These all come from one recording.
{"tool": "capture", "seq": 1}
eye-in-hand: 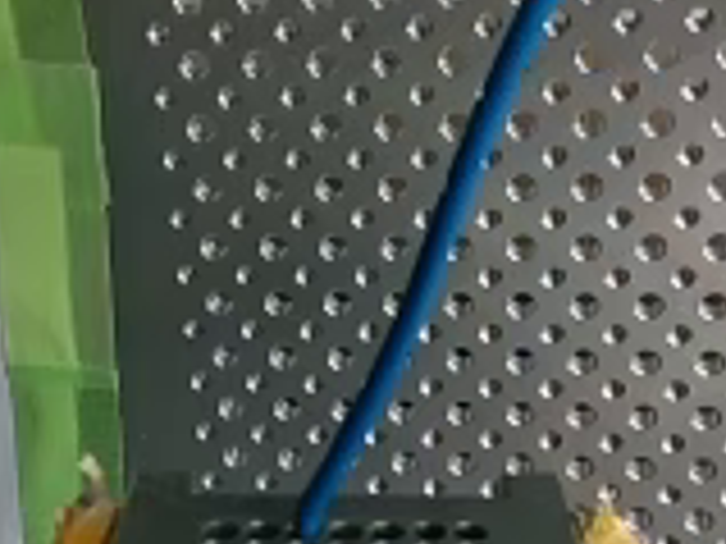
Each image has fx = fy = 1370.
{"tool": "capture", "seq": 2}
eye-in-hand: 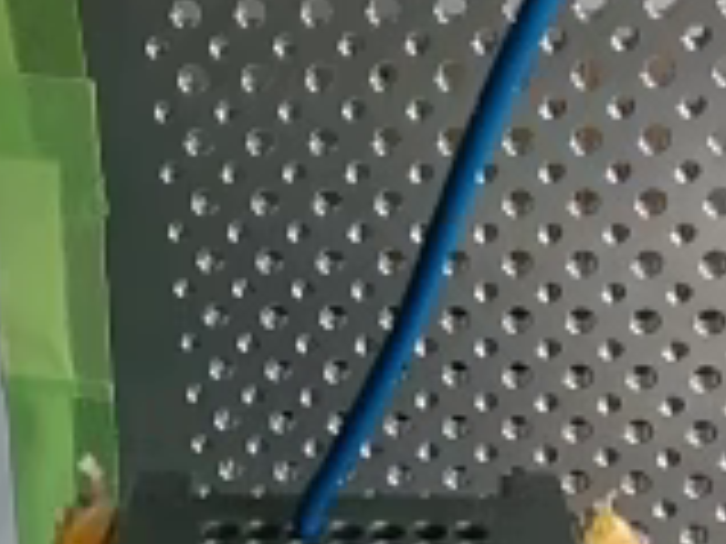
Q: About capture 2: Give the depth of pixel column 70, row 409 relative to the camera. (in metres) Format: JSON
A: {"result_m": 0.482}
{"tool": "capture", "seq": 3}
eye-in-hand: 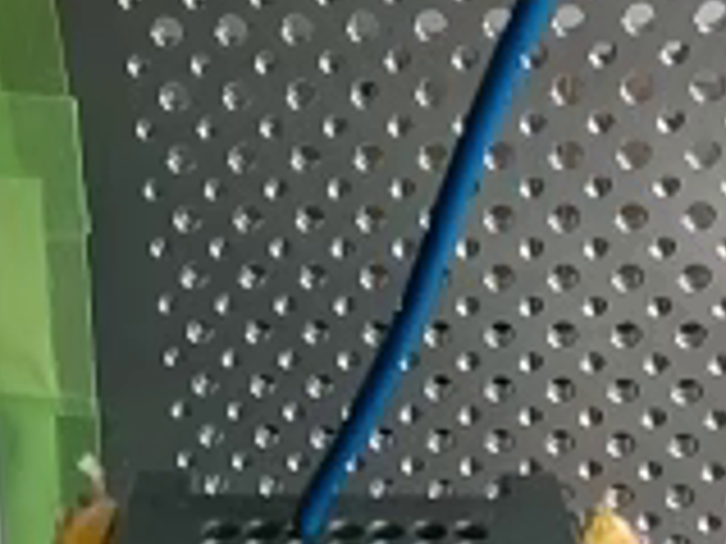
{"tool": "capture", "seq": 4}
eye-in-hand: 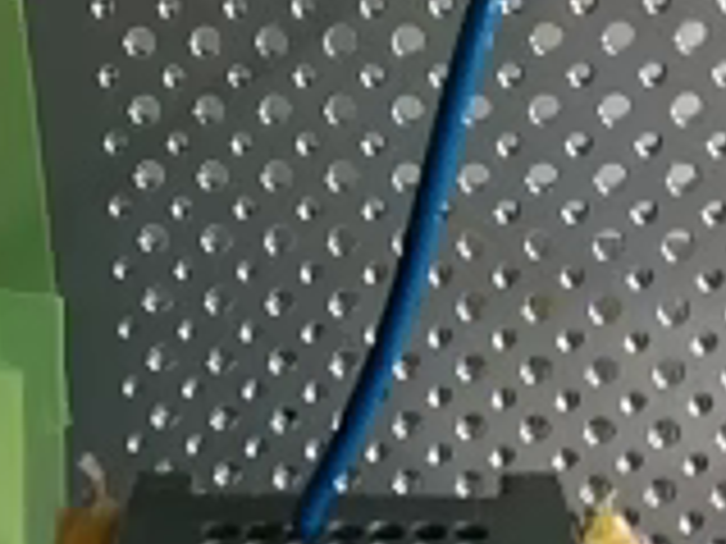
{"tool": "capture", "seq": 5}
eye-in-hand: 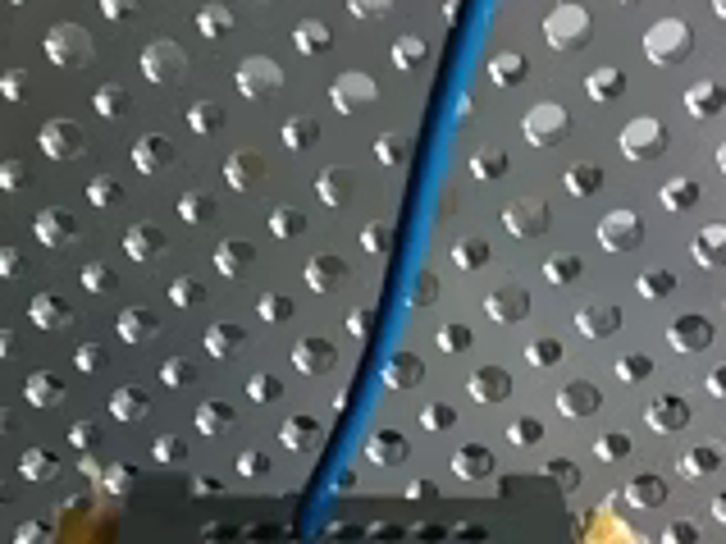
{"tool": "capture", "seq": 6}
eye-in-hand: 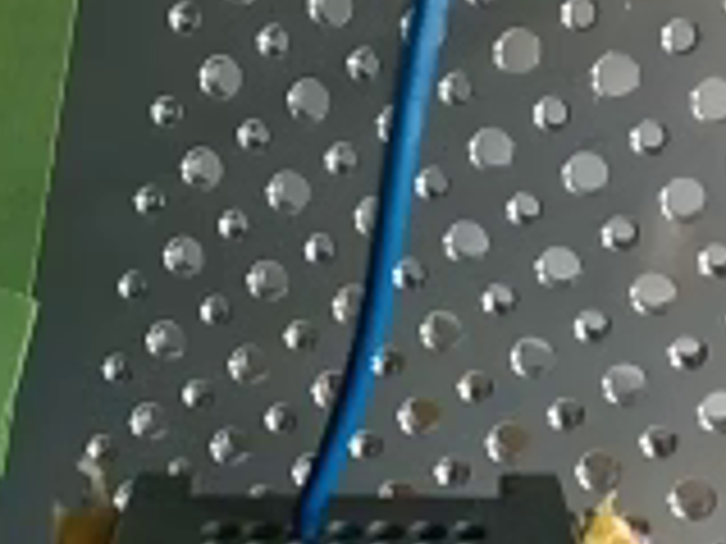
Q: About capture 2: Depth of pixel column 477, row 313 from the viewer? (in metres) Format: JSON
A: {"result_m": 0.447}
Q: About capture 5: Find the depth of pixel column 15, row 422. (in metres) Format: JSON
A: {"result_m": 0.318}
